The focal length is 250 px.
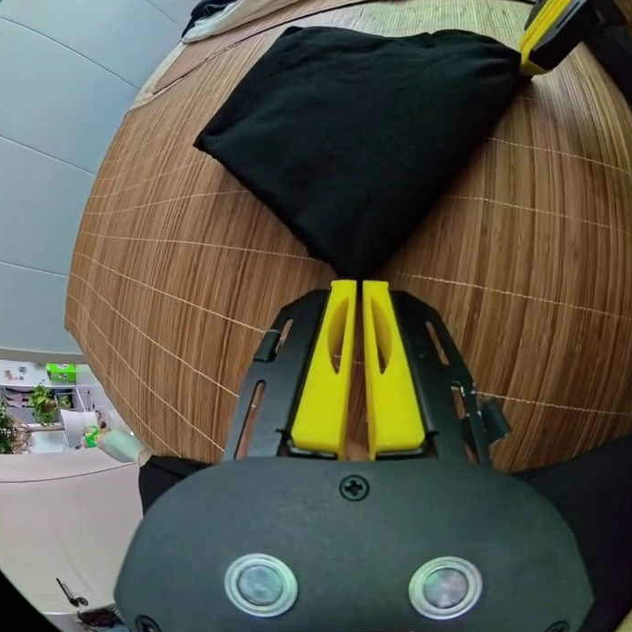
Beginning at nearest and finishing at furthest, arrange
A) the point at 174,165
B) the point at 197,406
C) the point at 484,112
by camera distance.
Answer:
the point at 484,112 → the point at 197,406 → the point at 174,165

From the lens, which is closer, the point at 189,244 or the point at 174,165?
the point at 189,244

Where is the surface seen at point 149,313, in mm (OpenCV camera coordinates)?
(-279, 2, 385)

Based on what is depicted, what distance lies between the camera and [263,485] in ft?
0.168

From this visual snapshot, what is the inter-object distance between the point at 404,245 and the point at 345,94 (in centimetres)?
16.4

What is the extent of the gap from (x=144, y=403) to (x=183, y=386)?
0.486 ft

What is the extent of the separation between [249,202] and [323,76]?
0.554ft

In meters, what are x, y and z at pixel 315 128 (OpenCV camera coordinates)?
(-0.007, -0.178, 0.205)

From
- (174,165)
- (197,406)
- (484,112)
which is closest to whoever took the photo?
(484,112)

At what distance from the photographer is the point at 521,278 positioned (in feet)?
0.498

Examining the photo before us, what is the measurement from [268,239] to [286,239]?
2.4 cm

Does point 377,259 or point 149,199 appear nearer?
point 377,259

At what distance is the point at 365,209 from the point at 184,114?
55.9 centimetres

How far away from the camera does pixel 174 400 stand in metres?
0.340

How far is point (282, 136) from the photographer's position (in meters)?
0.223

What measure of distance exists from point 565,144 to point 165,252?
20.85 inches

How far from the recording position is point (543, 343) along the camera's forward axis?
14.4cm

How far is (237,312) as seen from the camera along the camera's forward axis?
0.281 m

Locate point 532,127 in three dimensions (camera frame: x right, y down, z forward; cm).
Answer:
(19.3, -17.0, 13.3)

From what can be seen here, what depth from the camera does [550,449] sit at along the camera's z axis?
0.451ft

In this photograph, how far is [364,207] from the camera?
18.6 cm

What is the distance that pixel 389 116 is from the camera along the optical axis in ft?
0.556

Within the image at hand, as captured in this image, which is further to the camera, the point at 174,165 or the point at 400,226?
the point at 174,165
